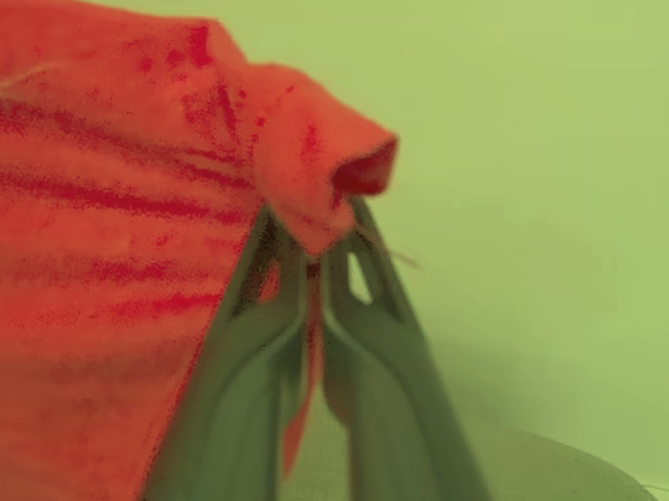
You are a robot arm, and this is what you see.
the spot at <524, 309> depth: 23.9 inches
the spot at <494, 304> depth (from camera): 23.9 inches
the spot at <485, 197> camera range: 20.5 inches
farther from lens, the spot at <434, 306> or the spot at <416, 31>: the spot at <434, 306>
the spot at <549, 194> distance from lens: 20.2 inches
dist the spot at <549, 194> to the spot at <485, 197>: 1.7 inches
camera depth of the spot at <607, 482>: 21.3 inches
